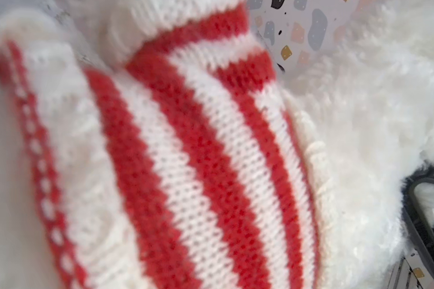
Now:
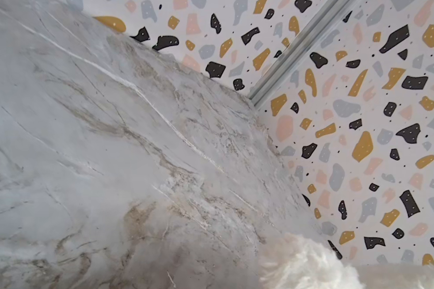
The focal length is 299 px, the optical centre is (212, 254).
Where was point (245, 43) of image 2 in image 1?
out of view
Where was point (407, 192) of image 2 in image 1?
hidden
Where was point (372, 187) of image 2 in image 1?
hidden
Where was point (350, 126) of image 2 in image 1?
out of view
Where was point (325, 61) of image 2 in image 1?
out of view
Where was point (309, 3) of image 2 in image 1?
out of view
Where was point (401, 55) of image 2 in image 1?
out of view
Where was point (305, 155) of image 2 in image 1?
[274, 6]
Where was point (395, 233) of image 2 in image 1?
hidden
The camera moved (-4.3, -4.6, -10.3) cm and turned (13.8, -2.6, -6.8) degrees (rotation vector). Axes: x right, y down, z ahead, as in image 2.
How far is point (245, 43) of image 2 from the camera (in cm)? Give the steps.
In image 1: out of view, so can't triangulate
Depth by eye ~ 66.3 cm
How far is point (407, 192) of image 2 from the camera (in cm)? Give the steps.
In image 1: hidden, so can't triangulate
Depth by eye ~ 65.9 cm
